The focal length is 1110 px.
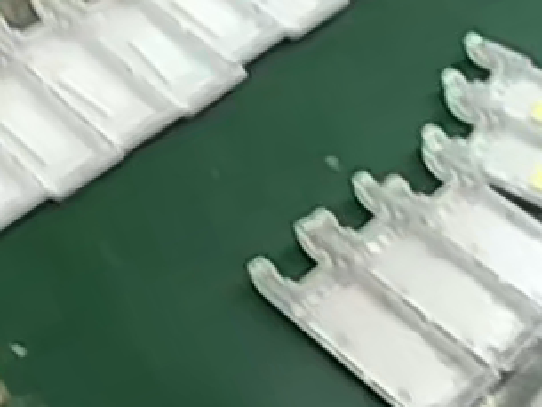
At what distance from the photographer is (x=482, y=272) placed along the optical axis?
0.501 metres

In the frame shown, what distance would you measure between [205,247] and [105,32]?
135mm

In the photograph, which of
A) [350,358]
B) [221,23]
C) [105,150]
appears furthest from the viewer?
[221,23]

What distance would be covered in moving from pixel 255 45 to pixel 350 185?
0.098 m

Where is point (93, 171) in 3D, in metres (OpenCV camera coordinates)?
(-0.082, -0.015, 0.509)

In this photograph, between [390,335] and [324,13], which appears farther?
[324,13]

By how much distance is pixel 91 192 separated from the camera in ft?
1.659

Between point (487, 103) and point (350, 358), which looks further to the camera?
point (487, 103)

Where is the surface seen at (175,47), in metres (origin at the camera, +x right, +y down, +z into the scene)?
(-0.049, -0.079, 0.560)

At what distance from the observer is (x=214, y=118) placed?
541mm

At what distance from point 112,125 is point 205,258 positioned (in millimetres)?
82

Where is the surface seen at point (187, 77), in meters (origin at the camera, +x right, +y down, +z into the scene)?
(-0.041, -0.062, 0.548)

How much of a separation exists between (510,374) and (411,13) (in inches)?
8.49

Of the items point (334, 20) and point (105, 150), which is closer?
point (105, 150)

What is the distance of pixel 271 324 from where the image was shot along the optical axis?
482mm

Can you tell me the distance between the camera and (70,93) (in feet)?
1.750

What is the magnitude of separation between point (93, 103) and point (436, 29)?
185 millimetres

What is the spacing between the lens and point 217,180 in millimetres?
515

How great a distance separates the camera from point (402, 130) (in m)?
0.543

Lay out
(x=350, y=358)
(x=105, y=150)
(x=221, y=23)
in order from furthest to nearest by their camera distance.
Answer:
(x=221, y=23) > (x=105, y=150) > (x=350, y=358)

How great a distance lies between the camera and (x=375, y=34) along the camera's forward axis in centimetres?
58.4

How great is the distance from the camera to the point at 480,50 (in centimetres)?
57.6

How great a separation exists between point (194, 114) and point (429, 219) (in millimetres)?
122
